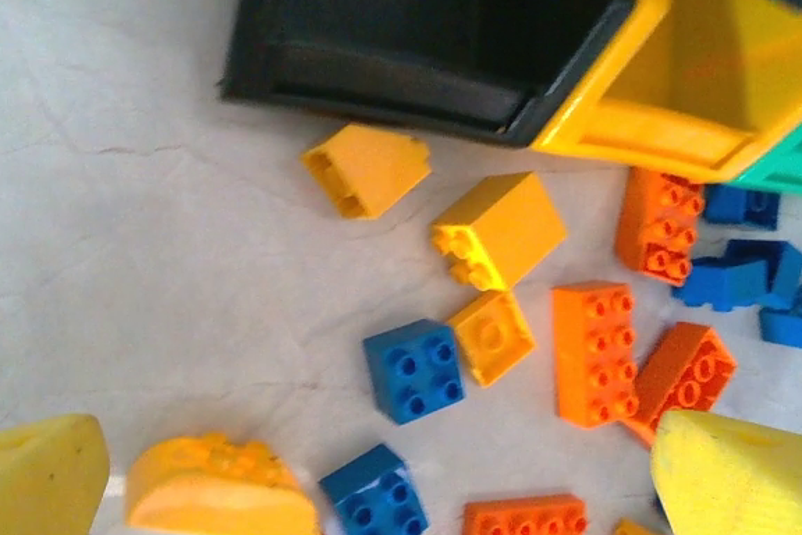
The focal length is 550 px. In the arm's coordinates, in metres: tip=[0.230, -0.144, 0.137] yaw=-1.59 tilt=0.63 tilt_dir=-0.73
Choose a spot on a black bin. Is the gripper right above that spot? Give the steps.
Black bin: at (422, 38)
Going straight down, the gripper lands at: (234, 333)
Error right in the image ≈ 0.076 m
Error up in the image ≈ 0.118 m
Image right, in the arm's axes = (cos(yaw), sin(yaw)) = (cos(-1.59), sin(-1.59)) = (-0.019, -1.000)
Image up, in the arm's axes = (-sin(yaw), cos(yaw)) = (1.000, -0.019)
Move = error right × image right + error up × image up = 0.076 × (-0.019, -1.000) + 0.118 × (1.000, -0.019) = (0.117, -0.078) m
Goal = tip + move = (0.230, -0.144) + (0.117, -0.078) = (0.347, -0.222) m
Distance to move = √(0.117² + (-0.078)²) = 0.141 m
Lined up (within 0.02 m)? 0.141 ≥ 0.02, so no
